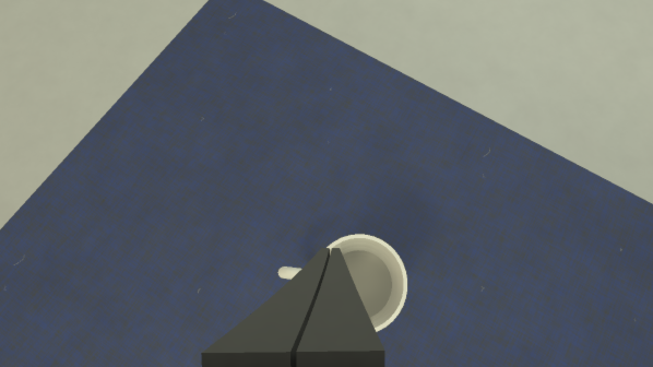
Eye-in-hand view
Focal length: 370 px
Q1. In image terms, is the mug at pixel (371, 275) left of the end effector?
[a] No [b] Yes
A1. [a]

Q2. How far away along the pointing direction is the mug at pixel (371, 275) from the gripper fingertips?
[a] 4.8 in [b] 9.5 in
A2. [b]

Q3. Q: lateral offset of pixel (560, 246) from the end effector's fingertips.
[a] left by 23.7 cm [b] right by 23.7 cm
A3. [b]

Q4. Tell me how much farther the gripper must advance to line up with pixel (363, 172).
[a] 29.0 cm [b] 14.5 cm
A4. [a]

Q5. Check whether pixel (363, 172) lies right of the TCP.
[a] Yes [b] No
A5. [a]

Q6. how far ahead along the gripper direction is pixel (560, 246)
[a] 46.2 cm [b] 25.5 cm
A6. [b]

